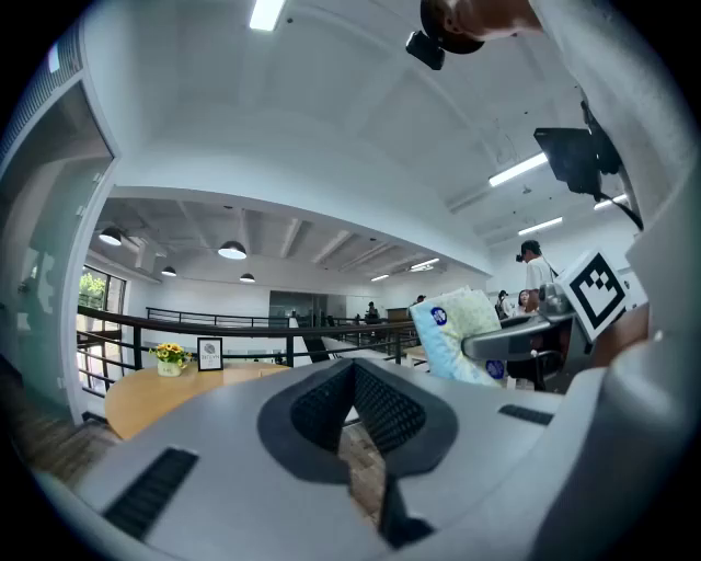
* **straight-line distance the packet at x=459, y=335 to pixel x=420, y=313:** 0.05 metres
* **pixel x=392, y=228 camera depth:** 2.02 metres
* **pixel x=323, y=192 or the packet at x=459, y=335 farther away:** Pixel x=323, y=192
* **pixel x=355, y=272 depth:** 6.23 metres
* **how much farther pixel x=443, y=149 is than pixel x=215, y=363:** 1.30 metres
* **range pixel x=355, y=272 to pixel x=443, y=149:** 4.76 metres
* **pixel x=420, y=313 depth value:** 0.18 metres
